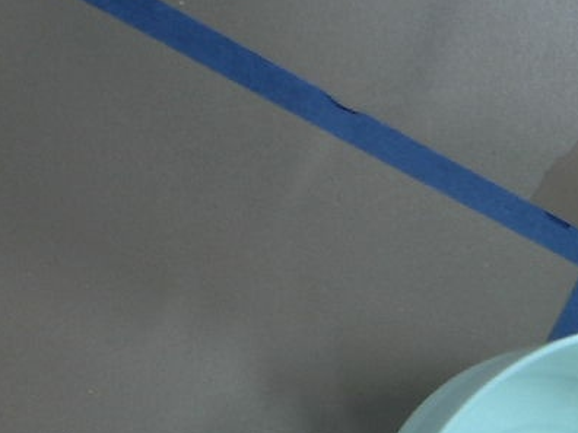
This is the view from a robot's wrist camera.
The spot at (388,334) sits 0.200 m from the camera.
The spot at (221,174) has a depth from the camera of 0.192 m.
Taking depth into account, the spot at (54,263) and the spot at (257,411) are 0.072 m apart.
From where the picture was taken, the spot at (62,238) is about 0.190 m away.
The spot at (111,129) and the spot at (221,174) are 0.032 m apart.
The depth of the spot at (54,263) is 0.190 m.
The image puts the spot at (16,85) at a depth of 0.186 m.
